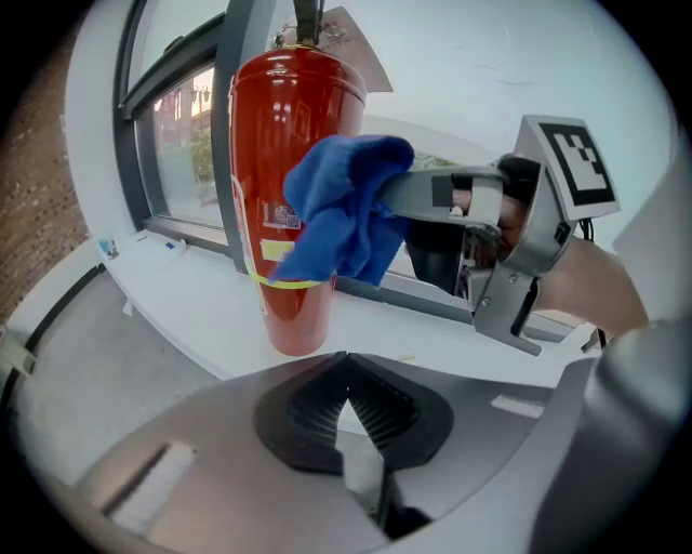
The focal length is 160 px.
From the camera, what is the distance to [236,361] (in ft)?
0.871

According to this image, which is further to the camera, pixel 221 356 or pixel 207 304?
pixel 207 304

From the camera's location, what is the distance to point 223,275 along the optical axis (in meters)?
0.423

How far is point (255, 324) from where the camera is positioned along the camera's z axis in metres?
0.334

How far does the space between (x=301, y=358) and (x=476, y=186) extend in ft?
1.150

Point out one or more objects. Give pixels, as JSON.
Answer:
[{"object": "cloth", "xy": [341, 216]}]

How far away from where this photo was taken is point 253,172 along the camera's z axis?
106 millimetres

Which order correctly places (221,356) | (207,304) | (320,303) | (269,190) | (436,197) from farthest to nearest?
(207,304) → (221,356) → (320,303) → (269,190) → (436,197)

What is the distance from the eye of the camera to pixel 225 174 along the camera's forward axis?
0.863 ft

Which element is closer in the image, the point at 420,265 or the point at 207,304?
the point at 420,265

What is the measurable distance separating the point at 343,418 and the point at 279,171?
344 millimetres

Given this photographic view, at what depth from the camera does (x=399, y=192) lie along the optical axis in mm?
96

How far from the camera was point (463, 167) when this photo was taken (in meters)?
0.072

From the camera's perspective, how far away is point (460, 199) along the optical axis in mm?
83

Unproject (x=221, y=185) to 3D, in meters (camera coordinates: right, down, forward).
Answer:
(-0.268, -0.194, 0.280)

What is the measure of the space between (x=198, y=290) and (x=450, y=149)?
0.699 m

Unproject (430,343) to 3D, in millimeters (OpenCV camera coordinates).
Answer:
(214, 170, 358)

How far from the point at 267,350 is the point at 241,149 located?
0.329 m
